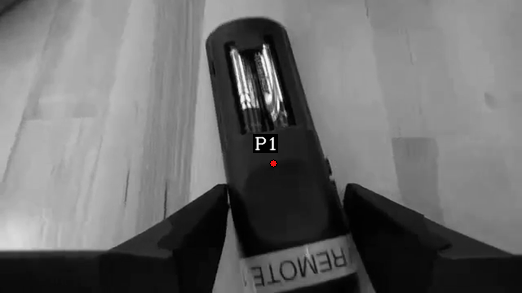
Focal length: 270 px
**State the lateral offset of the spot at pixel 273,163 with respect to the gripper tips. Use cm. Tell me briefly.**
For the spot at pixel 273,163: 0.6 cm left.

